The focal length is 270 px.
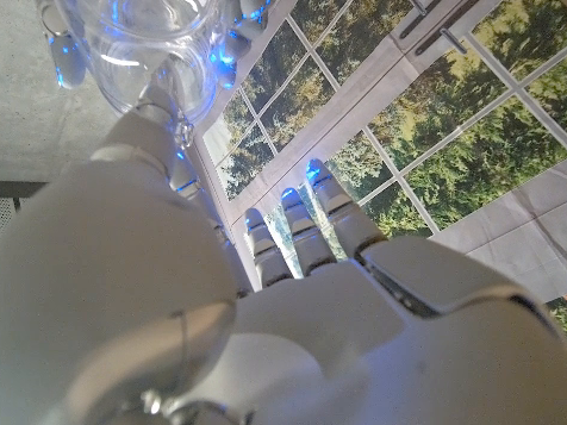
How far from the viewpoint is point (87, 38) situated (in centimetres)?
13.8

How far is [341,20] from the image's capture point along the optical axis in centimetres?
57.1

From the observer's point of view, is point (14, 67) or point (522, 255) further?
point (14, 67)

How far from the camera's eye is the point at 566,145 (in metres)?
0.395

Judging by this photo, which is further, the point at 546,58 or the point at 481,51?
the point at 481,51

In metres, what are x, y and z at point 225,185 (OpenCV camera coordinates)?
(-0.170, -0.072, 0.770)

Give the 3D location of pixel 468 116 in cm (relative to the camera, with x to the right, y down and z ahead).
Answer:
(30.1, -14.4, 45.4)

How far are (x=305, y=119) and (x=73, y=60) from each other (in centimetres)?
51.8

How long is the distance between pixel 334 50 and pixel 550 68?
351 mm

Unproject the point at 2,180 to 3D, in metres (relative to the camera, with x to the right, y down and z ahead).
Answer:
(-1.205, -0.126, 1.090)

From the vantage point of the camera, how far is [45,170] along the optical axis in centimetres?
114.7

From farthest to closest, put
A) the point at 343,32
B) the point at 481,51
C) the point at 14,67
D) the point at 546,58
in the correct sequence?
the point at 14,67
the point at 343,32
the point at 481,51
the point at 546,58

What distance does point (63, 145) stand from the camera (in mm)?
1094

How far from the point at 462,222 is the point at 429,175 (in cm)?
8.9

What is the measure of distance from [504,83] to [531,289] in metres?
0.289

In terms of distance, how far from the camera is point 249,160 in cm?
72.0

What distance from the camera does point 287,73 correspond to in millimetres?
649

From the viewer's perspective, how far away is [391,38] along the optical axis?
517 millimetres

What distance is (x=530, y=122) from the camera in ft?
1.363

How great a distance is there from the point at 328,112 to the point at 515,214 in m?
0.368

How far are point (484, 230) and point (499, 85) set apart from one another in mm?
208

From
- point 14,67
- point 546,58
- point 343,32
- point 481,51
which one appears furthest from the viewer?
point 14,67

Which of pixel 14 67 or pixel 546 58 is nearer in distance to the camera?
pixel 546 58
